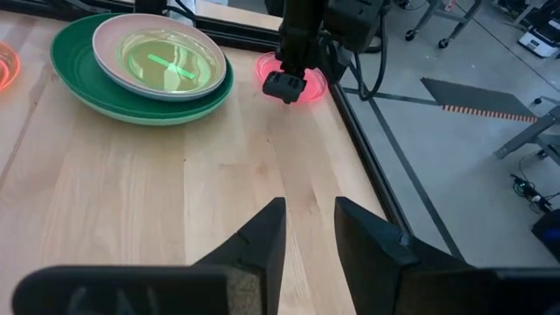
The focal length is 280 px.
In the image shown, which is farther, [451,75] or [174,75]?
[451,75]

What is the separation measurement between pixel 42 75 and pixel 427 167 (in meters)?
2.131

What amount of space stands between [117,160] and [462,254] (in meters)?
1.858

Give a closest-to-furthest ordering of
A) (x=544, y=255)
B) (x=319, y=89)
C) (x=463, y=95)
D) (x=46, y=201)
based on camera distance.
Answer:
(x=46, y=201) → (x=319, y=89) → (x=544, y=255) → (x=463, y=95)

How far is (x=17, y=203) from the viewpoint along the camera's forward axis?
0.978ft

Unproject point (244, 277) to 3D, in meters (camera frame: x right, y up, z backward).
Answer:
(-0.006, -0.018, -0.042)

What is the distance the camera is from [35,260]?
0.273 m

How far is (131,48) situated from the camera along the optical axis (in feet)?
1.418

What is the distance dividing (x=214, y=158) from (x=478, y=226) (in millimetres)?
1993

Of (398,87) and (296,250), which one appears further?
(398,87)

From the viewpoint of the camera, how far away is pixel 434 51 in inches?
135.90

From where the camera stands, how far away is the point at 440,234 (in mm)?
1663

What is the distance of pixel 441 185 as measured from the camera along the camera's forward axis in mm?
1938

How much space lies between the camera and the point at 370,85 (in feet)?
8.103

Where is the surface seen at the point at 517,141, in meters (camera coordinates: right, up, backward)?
(1.946, 0.149, -2.311)

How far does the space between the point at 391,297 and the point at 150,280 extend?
5.1 cm

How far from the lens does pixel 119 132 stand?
389mm

